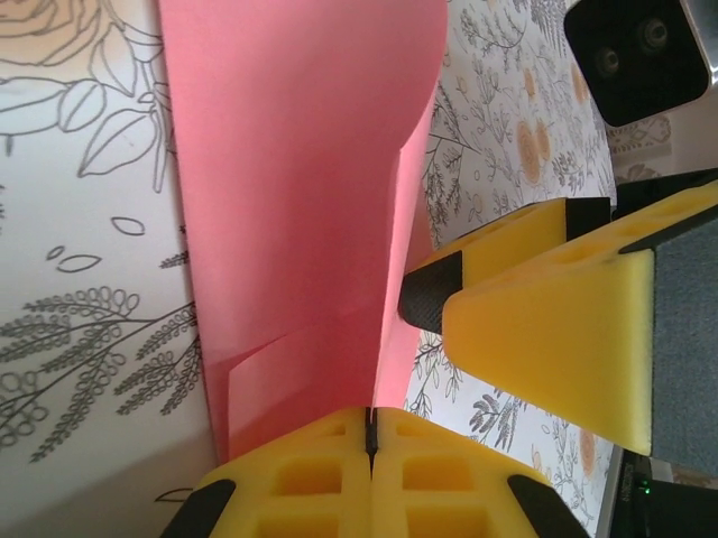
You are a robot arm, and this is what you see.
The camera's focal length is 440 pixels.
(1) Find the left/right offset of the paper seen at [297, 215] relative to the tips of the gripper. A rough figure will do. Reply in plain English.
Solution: About 0.02 m left.
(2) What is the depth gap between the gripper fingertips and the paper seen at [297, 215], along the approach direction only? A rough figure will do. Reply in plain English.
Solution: 0.03 m in the pointing direction.
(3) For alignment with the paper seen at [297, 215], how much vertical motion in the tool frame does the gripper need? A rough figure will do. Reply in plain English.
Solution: Offset is 0.04 m up.
